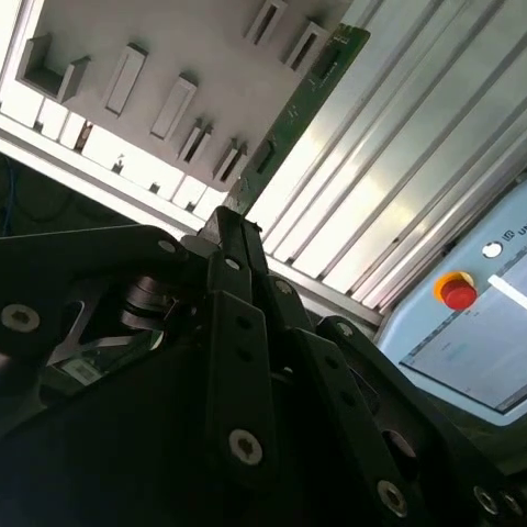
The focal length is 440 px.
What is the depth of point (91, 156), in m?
0.410
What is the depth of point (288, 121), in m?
0.180
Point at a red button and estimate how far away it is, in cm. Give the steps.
Pixel: (456, 293)
Opposite edges: (446, 283), (469, 305)
Size in pixels = sqrt((469 - 446)^2 + (305 - 283)^2) = 32 px
Real size: about 2.9 cm
Distance from the camera = focal length * real size / size in pixels = 440 * 2.9 / 32 = 39.9 cm
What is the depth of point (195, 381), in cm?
8.2
